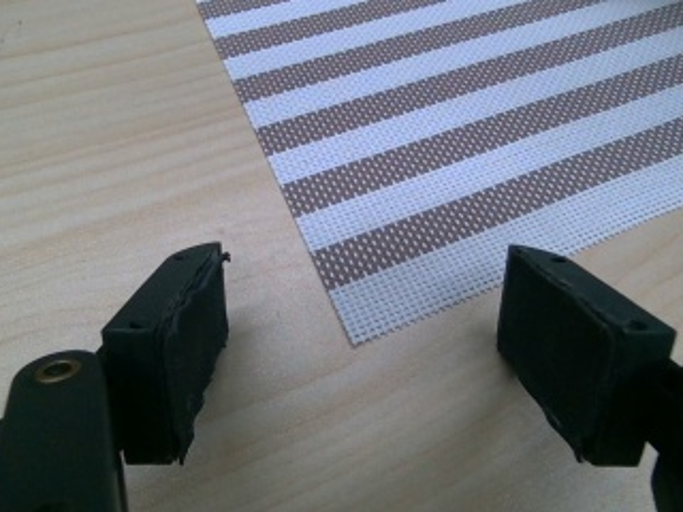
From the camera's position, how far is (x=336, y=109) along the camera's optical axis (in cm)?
14.2

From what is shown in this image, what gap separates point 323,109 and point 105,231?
2.83 inches

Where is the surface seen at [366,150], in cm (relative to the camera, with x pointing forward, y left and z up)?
(13.5, -0.7, 3.1)

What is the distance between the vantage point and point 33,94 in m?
0.143

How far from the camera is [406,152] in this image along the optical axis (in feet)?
0.442

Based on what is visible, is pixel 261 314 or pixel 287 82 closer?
pixel 261 314

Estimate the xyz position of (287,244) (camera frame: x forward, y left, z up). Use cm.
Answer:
(11.9, 1.4, 0.3)

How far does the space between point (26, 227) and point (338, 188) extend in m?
0.083

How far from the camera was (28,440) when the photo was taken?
1.99 inches

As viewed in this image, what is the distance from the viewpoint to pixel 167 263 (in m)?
0.084

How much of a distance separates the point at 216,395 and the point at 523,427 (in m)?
0.066

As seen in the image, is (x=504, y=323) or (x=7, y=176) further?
(x=7, y=176)

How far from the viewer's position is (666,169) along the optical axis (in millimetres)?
135

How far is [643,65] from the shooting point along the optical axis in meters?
0.157

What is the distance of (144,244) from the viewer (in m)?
0.117

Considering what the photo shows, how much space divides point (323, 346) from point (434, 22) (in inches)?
4.92

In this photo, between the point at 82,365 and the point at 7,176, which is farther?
the point at 7,176
